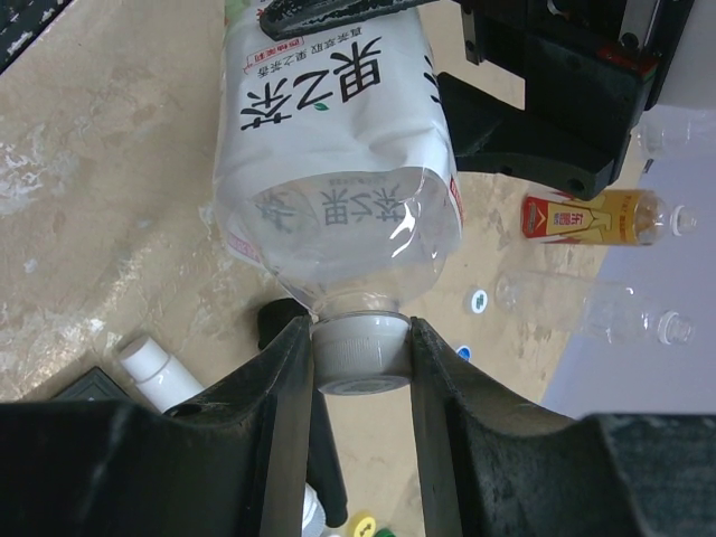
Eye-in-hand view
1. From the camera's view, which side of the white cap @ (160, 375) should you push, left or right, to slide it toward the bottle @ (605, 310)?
left
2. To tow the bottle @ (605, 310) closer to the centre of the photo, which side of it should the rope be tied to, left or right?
left
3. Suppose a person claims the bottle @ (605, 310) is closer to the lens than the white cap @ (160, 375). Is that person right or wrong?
wrong
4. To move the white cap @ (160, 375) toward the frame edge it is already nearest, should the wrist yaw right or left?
right
